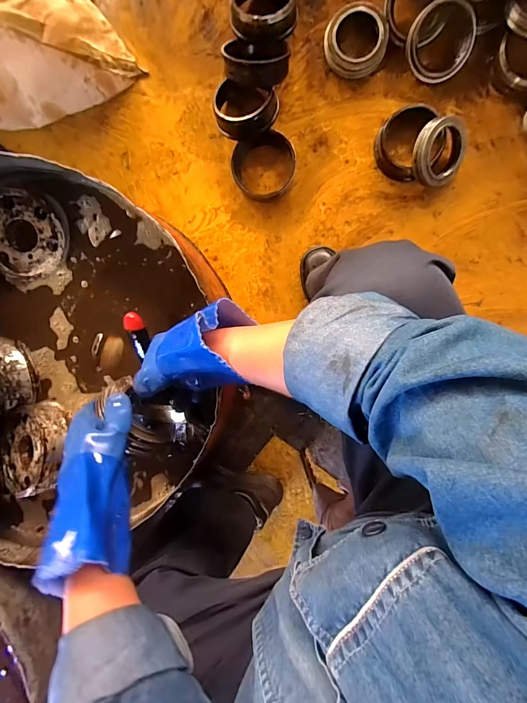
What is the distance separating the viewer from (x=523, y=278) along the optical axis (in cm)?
66.7

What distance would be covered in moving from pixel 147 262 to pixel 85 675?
432 millimetres

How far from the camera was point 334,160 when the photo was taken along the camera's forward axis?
0.688 metres

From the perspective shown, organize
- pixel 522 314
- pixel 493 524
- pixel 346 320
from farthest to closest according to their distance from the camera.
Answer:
pixel 522 314 → pixel 346 320 → pixel 493 524

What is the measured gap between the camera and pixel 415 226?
686 mm

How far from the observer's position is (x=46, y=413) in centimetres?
47.2

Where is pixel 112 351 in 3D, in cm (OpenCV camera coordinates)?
(-21.8, 0.0, 49.4)

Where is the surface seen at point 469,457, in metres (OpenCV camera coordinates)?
(0.101, 0.052, 0.168)

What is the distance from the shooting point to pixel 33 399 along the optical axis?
1.668ft

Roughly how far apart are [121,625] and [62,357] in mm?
349

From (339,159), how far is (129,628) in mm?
784

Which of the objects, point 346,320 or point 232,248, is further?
point 232,248

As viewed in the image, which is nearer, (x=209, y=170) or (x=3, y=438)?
(x=3, y=438)

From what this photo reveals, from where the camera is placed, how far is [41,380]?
50.8cm

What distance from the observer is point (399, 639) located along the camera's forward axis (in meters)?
0.170

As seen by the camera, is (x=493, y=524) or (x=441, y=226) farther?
(x=441, y=226)

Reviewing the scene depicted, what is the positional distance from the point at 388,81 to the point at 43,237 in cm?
67.2

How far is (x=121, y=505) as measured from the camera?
1.221 feet

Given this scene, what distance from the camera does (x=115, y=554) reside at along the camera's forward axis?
1.123 feet

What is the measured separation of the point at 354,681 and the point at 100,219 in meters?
0.530

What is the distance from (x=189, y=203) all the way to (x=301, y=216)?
236 millimetres

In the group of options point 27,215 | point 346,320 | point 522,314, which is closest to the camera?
point 346,320

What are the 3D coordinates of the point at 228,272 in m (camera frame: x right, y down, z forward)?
(-0.076, -0.170, 0.740)
